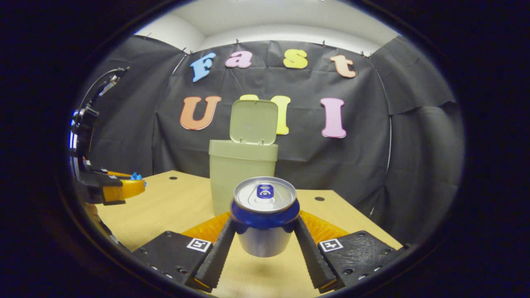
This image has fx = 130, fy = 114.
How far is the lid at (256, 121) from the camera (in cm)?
54.2
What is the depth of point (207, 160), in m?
0.847
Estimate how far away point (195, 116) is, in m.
0.848
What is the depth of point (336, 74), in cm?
71.3
